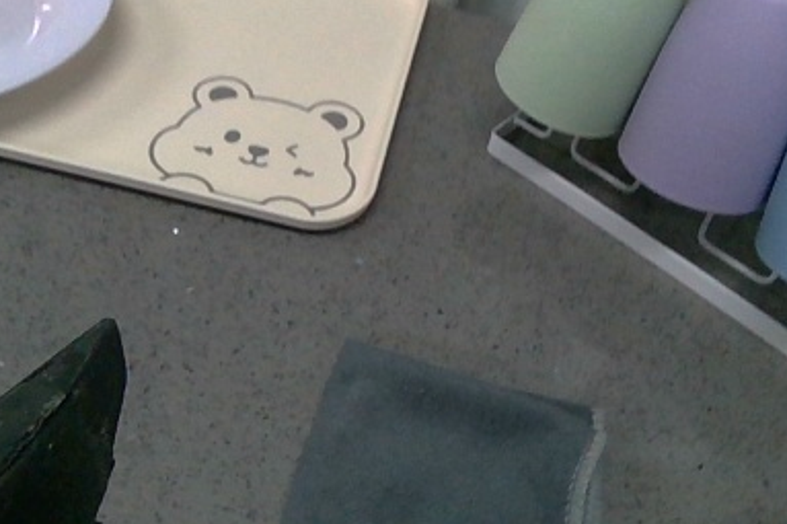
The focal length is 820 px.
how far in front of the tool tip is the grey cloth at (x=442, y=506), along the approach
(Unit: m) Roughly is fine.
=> 0.14 m
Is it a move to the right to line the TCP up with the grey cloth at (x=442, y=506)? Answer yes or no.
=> yes
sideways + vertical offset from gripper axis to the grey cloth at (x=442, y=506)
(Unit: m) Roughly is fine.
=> right 0.02 m / down 0.21 m
